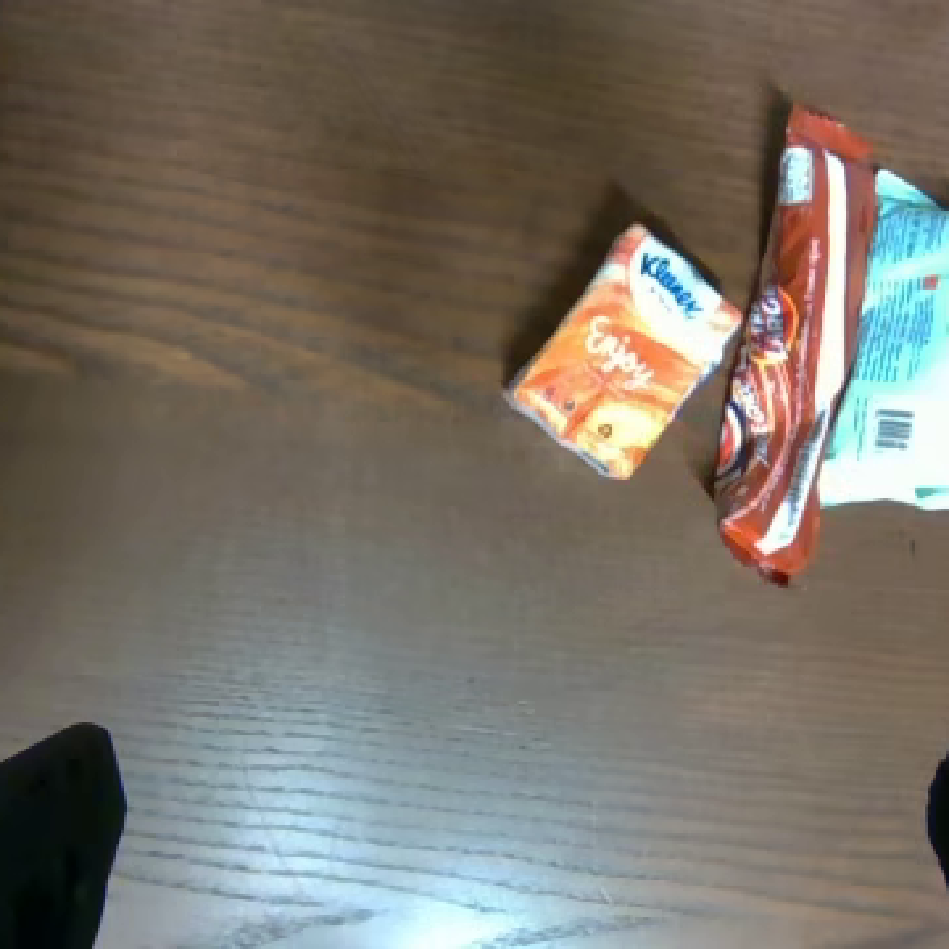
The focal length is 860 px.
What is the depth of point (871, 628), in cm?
32.8
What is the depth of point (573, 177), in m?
0.318
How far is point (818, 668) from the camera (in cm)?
32.5
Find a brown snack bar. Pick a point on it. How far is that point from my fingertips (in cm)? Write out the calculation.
Where the fingertips would meet: at (512, 779), depth ~ 9.5 cm
Brown snack bar: at (805, 315), depth ~ 29.6 cm
Ahead = object depth - fingertip depth = 29.6 - 9.5 = 20.1 cm
Right of the fingertips ~ 9.9 cm
Down from the fingertips ~ -9.0 cm
Straight-line distance = sqrt(ahead**2 + right**2 + down**2) = sqrt(20.1**2 + 9.9**2 + (-9.0)**2) = 24.1 cm
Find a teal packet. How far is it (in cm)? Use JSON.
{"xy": [931, 449], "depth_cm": 29.4}
